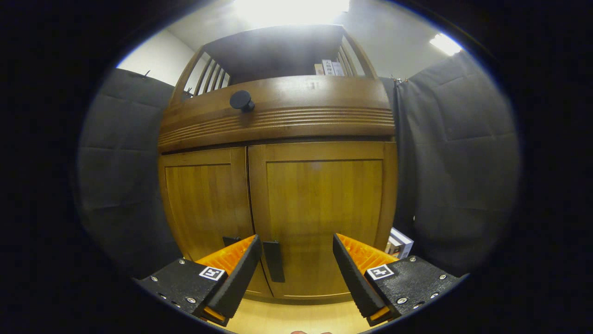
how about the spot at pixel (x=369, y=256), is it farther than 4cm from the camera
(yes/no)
Yes.
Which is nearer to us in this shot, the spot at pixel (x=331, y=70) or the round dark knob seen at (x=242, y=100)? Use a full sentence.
Between the spot at pixel (x=331, y=70) and the round dark knob seen at (x=242, y=100), the lens is nearest to the round dark knob seen at (x=242, y=100).
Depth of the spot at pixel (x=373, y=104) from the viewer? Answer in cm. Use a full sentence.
The range from the camera to the spot at pixel (x=373, y=104) is 22.5cm.
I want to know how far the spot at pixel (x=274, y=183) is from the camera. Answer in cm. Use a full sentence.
Relative to the camera, the spot at pixel (x=274, y=183) sits at a depth of 24.6cm.
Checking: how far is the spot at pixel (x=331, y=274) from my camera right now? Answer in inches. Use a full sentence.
The distance from the camera to the spot at pixel (x=331, y=274) is 10.1in.
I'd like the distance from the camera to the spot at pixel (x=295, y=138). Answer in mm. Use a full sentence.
The spot at pixel (x=295, y=138) appears at a camera distance of 242mm.
